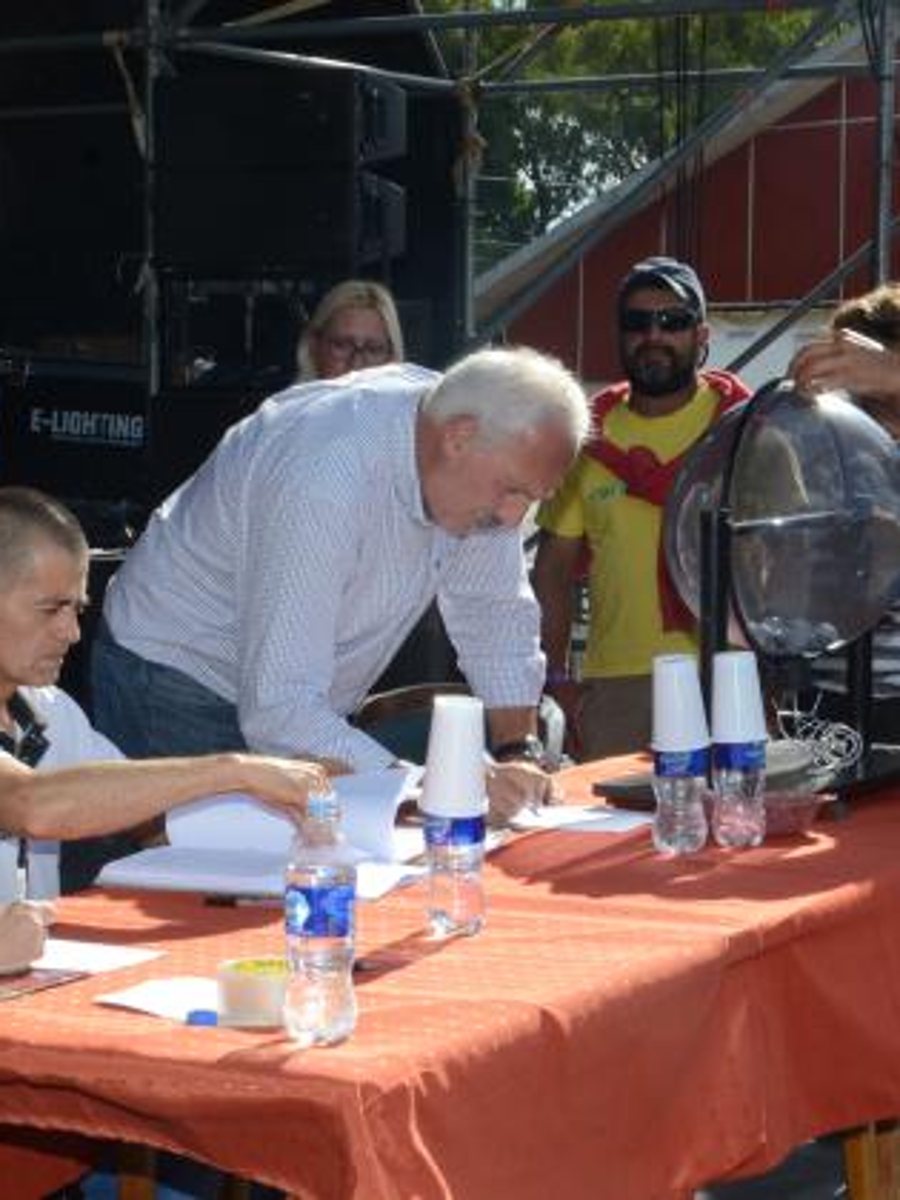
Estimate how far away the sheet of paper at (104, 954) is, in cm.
272.9
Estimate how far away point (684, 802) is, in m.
3.46
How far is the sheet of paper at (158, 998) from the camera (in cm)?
249.0
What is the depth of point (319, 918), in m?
2.41
